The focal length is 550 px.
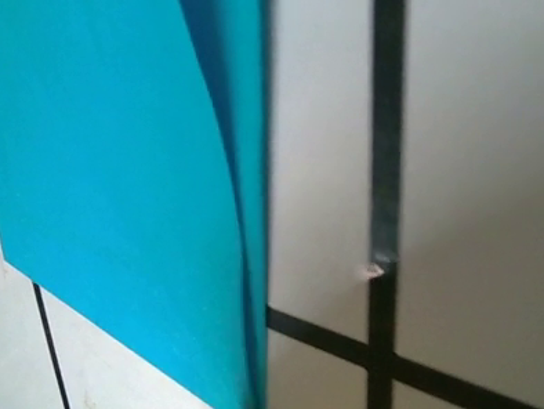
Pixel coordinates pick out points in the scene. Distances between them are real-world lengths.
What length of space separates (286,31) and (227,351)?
52mm

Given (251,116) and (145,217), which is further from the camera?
(145,217)

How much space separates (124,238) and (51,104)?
0.030 meters

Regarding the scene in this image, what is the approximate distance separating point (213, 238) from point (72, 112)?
4.0 centimetres

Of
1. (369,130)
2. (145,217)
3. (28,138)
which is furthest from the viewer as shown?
(28,138)

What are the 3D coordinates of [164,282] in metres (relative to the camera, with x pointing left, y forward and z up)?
(0.019, 0.097, -0.014)

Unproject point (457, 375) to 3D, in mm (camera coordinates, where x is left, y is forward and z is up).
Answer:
(-21, 63, -20)

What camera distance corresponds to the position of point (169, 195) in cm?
8.9

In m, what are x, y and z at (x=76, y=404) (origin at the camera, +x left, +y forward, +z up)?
(0.055, 0.145, -0.056)

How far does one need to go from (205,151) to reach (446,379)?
1.75 inches

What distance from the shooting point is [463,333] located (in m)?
0.061

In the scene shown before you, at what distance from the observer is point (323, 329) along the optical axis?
2.95 inches

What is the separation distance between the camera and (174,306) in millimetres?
97

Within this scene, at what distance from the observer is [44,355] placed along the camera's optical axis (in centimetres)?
15.0

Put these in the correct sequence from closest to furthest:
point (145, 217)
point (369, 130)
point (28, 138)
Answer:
point (369, 130)
point (145, 217)
point (28, 138)

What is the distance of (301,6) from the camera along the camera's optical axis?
0.063 m

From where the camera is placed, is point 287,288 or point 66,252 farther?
point 66,252

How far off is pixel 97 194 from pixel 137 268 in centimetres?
1.7

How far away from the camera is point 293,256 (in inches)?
2.93

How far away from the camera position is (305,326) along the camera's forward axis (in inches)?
3.03

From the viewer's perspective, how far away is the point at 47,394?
0.159m

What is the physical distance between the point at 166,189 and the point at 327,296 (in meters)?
0.033

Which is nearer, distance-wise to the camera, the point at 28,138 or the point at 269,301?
the point at 269,301
